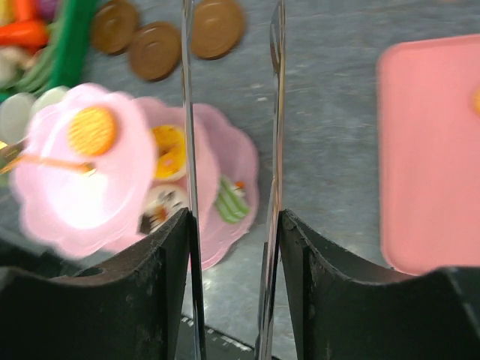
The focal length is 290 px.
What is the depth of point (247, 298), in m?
0.422
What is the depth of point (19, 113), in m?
0.489
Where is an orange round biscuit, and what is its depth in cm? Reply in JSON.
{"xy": [94, 127], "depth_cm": 26.6}
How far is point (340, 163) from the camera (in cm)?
41.0
